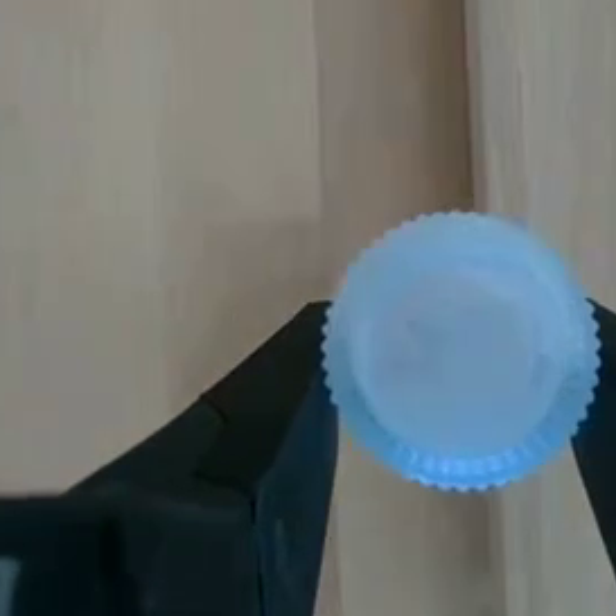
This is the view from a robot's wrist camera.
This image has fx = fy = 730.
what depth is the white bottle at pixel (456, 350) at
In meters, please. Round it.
~0.08 meters.

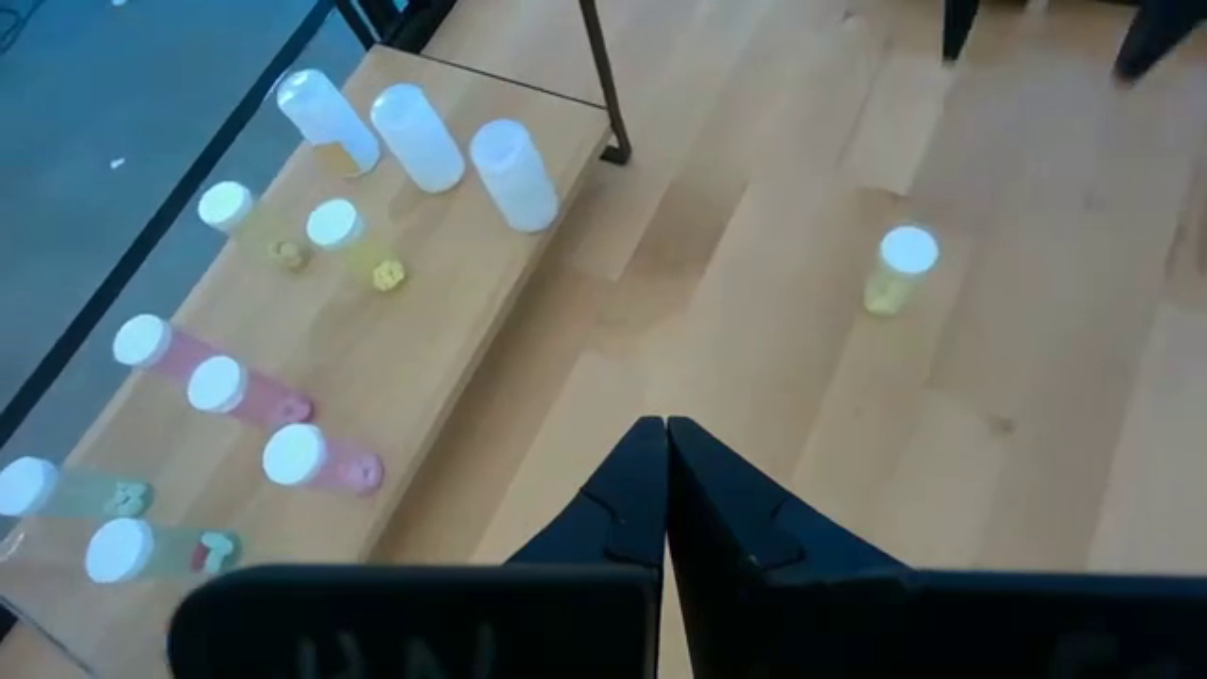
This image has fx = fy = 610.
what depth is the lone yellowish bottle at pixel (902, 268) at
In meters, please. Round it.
~0.30 meters.

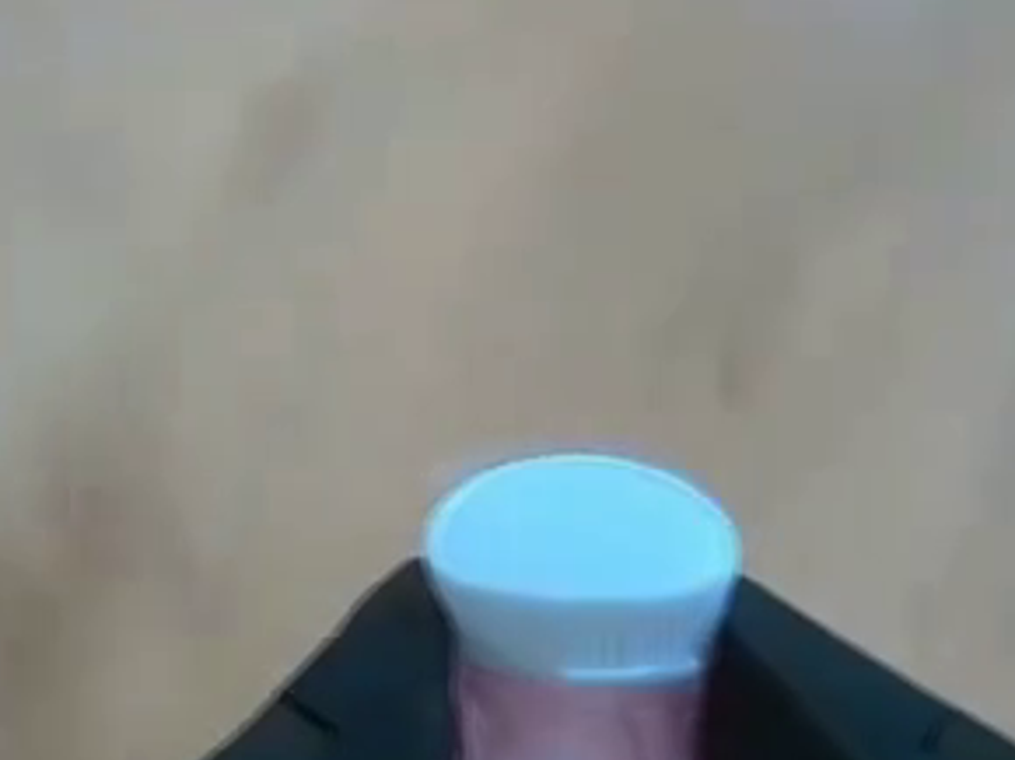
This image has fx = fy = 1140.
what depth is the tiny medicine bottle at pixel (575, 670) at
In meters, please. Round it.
~0.09 meters.

